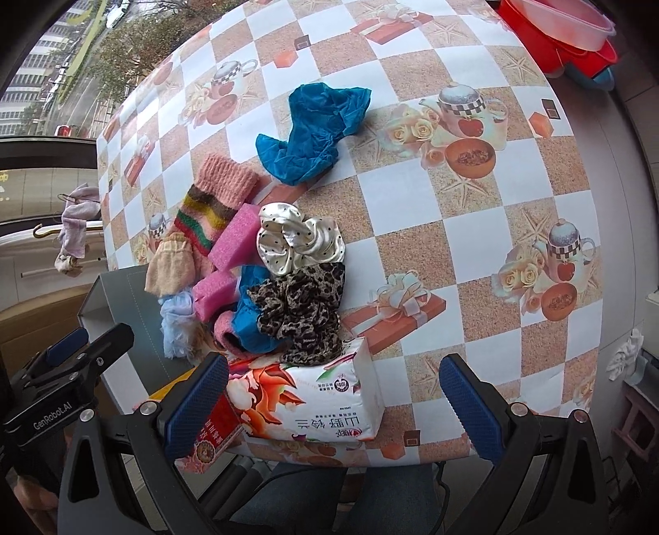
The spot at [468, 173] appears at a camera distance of 8 inches.
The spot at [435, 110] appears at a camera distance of 8 inches.
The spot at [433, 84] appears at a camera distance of 7 inches.
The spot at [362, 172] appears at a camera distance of 9 inches.
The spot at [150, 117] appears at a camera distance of 11 inches.
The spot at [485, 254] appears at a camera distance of 8 inches.
